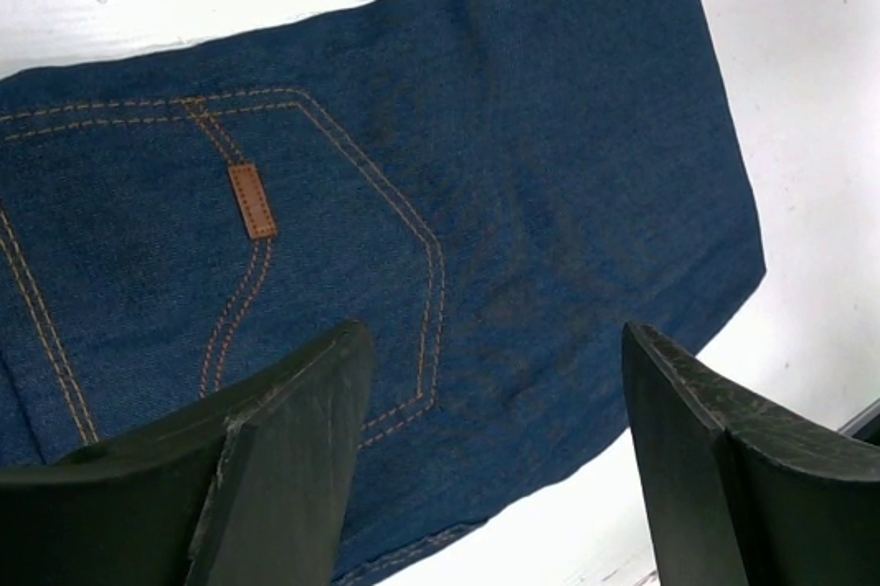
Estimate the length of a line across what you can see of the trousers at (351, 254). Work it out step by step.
True size ≈ 22.7 cm
Opposite edges: (297, 23), (423, 556)
Apparent size = sqrt((423 - 297)^2 + (556 - 23)^2) = 548 px
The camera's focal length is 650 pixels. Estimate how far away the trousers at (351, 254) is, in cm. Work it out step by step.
Distance = focal length * true size / apparent size = 650 * 22.7 / 548 = 26.9 cm
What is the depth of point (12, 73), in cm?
22.0
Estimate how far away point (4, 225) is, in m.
0.197
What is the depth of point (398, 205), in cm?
26.8
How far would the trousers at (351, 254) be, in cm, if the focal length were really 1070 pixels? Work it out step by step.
Distance = focal length * true size / apparent size = 1070 * 22.7 / 548 = 44.3 cm
